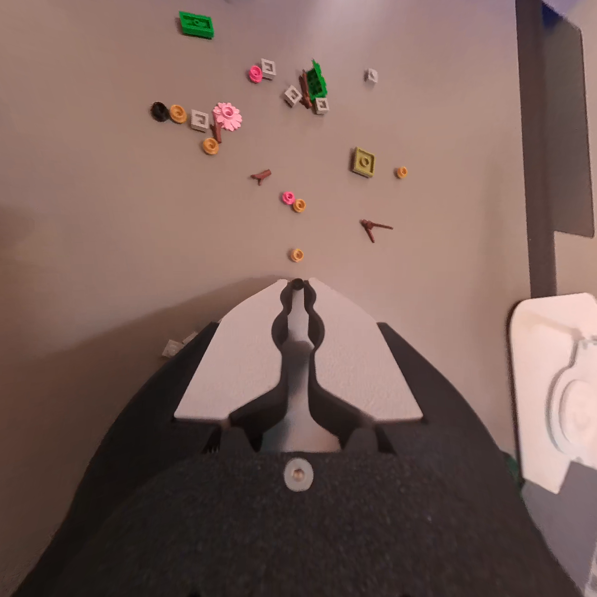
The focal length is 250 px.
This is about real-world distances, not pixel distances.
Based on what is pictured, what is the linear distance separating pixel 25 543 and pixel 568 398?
388 mm

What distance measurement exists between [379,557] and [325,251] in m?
0.14

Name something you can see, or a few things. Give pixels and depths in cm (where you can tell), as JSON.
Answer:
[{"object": "small black round stud", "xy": [297, 284]}, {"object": "grey table", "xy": [97, 193], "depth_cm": 11.7}, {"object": "pink flower", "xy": [227, 116], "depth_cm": 13.6}, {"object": "olive plate", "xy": [363, 162], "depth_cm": 17.2}]

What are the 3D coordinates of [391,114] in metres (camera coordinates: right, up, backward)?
(0.070, 0.137, -0.187)

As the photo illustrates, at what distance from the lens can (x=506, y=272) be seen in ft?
0.76

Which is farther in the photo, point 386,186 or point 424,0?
point 424,0

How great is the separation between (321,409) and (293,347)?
0.08m

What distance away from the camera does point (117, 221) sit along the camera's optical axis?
11.9 cm

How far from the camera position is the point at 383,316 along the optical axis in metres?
0.18

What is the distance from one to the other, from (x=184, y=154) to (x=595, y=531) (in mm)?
229

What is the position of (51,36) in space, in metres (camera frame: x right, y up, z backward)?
(-0.112, 0.118, -0.113)

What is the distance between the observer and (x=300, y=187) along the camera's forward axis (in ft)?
0.51

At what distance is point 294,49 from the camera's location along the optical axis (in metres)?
0.16

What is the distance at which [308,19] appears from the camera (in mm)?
164

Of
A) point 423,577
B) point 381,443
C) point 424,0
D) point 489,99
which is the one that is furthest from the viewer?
point 489,99

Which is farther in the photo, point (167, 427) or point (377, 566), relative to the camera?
point (167, 427)

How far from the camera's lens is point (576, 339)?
0.26 meters

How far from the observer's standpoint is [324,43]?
16.8 centimetres
